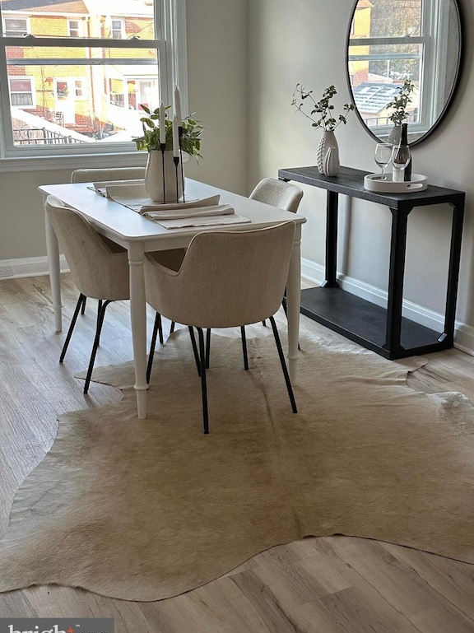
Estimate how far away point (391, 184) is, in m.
3.557
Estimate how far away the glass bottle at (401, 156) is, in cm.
360.7
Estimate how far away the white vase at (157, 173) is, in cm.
322.5
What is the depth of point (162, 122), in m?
3.104
